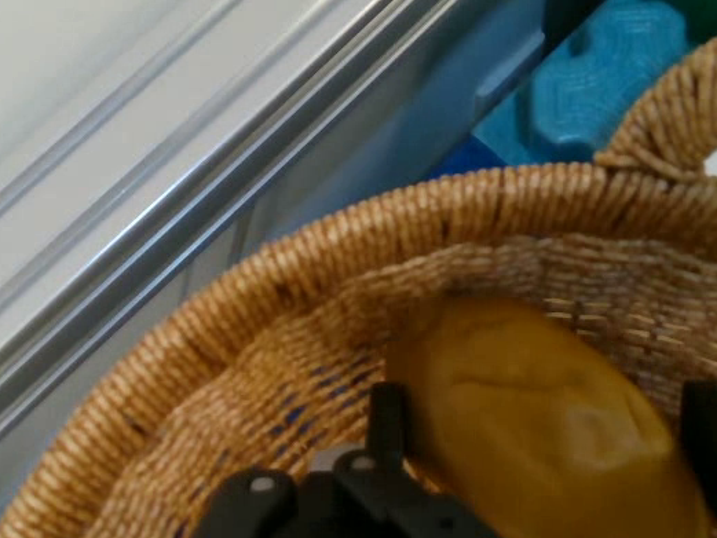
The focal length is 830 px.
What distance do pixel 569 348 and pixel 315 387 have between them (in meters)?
0.07

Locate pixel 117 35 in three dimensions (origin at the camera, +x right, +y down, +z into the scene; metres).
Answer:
(-0.097, -0.094, 0.342)

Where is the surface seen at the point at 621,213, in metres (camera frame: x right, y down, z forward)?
(0.060, -0.012, 0.187)

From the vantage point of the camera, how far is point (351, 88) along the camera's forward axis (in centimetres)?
35.4

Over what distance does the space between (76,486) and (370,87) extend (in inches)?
8.94

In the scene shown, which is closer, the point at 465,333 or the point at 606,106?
the point at 465,333

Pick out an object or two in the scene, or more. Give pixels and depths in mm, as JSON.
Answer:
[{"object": "yellow fruit", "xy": [545, 427], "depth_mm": 163}]

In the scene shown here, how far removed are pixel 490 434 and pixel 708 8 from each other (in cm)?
43.9

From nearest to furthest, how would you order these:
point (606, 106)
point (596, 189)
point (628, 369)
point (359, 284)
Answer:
point (596, 189)
point (359, 284)
point (628, 369)
point (606, 106)

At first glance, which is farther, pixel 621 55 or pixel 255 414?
pixel 621 55

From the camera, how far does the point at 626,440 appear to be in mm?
159

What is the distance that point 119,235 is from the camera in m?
0.31

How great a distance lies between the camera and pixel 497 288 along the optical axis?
215 millimetres

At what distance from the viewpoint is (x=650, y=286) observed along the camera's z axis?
21.0 cm

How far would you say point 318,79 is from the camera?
33.1 cm

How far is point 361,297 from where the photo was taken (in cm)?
20.6

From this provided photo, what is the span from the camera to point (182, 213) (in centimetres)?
32.1

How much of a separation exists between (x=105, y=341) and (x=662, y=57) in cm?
37.9
